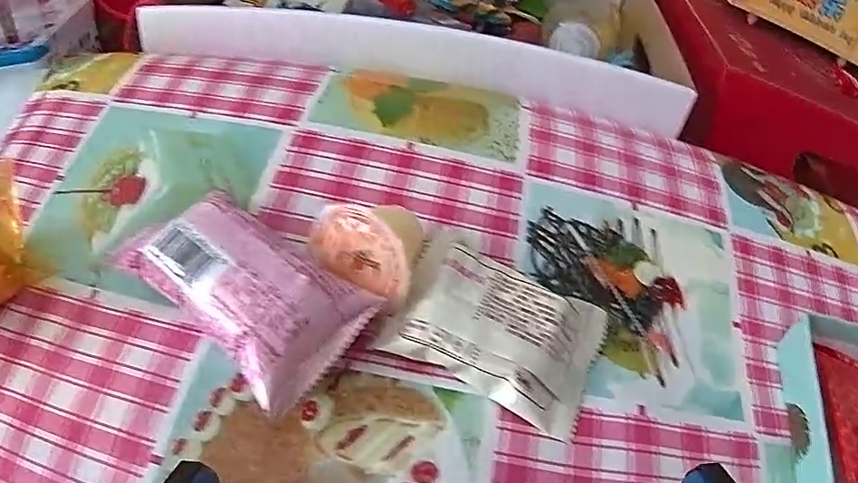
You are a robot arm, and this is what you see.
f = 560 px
Is the white packet seen at (x=504, y=330) narrow enough to fit between fingers that open to 30 millimetres? Answer: No.
Which side of the image would the white packet seen at (x=504, y=330) move toward on its way to the pink packet seen at (x=260, y=294), the left or the right? Answer: Left.
Locate the white packet seen at (x=504, y=330) first; is the round orange snack seen at (x=359, y=253) on its left or right side in the image? Answer: Left.
Image-space vertical direction needed to move the round orange snack seen at (x=359, y=253) onto the white packet seen at (x=504, y=330): up or down? Answer: Down.
